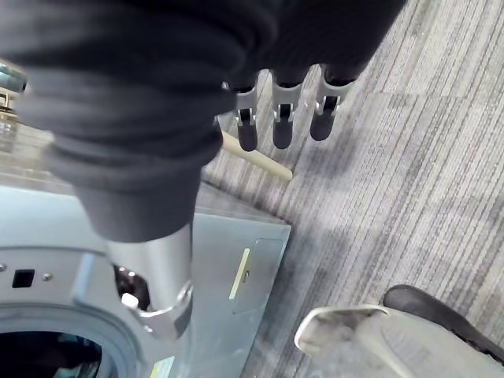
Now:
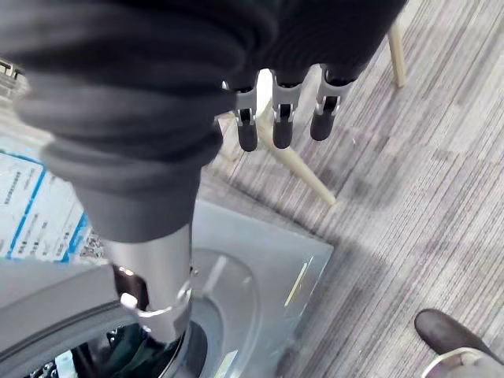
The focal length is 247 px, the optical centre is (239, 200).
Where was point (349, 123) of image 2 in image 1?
hidden
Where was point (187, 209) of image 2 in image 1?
on the gripper
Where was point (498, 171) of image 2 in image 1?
[467, 106]
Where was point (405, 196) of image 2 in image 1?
[363, 156]
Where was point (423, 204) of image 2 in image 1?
[383, 162]
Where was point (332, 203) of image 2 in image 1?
[290, 178]
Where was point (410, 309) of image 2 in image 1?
[379, 287]
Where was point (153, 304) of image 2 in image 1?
on the gripper
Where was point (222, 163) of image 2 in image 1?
hidden
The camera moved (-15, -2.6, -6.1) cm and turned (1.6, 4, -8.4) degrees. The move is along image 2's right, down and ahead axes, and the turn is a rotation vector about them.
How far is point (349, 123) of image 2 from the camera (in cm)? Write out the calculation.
Match in image 1: hidden, so can't triangulate
Depth by eye: about 64.7 cm
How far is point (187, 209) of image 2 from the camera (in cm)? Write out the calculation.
Match in image 1: it moves with the camera, so can't triangulate
Depth by eye: about 6.9 cm
